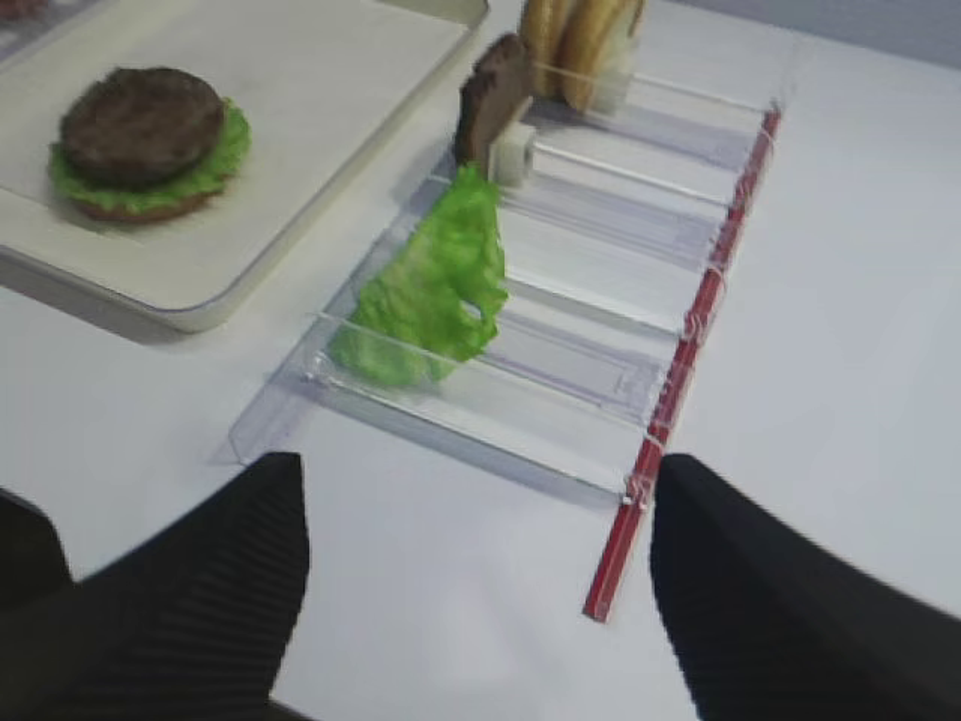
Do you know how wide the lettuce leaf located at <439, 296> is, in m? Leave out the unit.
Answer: 0.062
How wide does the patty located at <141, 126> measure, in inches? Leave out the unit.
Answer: 3.4
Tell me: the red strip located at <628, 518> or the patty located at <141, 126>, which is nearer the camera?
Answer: red strip
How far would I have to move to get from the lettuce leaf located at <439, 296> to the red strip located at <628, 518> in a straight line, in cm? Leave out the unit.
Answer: 13.1
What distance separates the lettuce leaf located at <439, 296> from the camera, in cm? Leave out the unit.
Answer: 33.4
